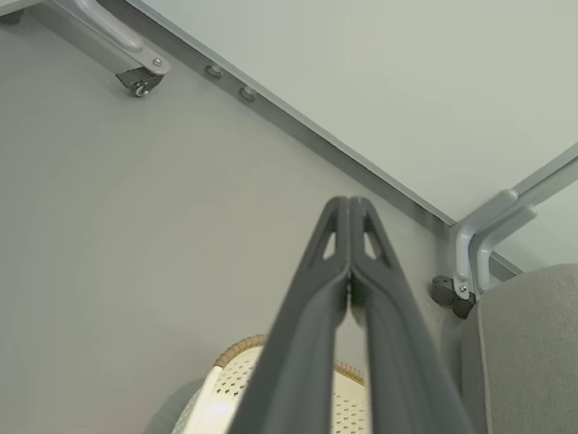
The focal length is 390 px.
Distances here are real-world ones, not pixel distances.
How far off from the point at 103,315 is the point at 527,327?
667 millimetres

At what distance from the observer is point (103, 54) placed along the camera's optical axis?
78.6 cm

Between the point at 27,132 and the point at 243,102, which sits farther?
the point at 243,102

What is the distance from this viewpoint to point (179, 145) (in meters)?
0.786

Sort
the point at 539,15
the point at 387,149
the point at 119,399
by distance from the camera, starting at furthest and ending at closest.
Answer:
the point at 387,149
the point at 539,15
the point at 119,399

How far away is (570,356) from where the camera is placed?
53.5 cm

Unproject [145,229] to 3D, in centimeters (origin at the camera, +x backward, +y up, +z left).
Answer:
(-65.2, -1.9, 22.6)

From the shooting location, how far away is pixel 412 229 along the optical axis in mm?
1020

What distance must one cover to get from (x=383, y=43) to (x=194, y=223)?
1.628ft

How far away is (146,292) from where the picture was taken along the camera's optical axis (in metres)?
0.595

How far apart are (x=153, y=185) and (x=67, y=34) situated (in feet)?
1.204

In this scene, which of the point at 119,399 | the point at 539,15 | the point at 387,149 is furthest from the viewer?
the point at 387,149

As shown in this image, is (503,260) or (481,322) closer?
(481,322)

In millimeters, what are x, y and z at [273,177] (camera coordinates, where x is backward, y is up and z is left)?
(-867, 86, 31)

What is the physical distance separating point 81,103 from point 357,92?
0.525 metres

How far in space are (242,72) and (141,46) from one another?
212 mm

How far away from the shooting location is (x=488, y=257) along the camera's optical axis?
97.3 cm

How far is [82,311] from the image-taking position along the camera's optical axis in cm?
54.1

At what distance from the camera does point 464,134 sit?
82.3 cm

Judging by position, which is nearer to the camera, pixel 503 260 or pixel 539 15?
pixel 539 15

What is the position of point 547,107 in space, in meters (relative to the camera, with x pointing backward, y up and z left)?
(-0.733, 0.225, -0.524)

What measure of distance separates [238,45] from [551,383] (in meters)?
0.842

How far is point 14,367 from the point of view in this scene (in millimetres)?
471
